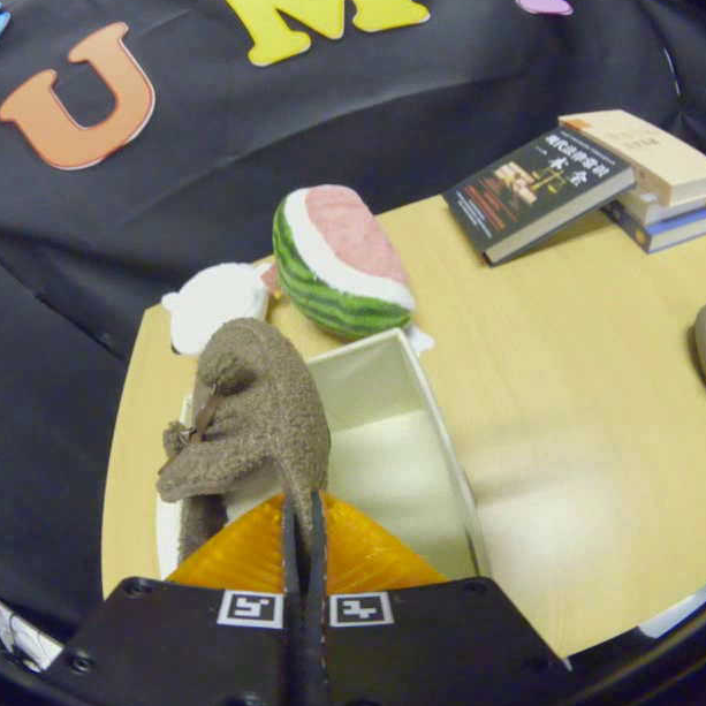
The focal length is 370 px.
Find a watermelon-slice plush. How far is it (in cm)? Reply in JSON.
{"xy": [341, 275], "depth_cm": 39.1}
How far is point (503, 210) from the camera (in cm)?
44.0
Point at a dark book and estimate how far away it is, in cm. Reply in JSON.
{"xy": [546, 183], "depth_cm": 40.1}
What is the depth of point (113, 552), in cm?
38.1
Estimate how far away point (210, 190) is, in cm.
65.0
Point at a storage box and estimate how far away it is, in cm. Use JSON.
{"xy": [397, 477], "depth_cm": 31.8}
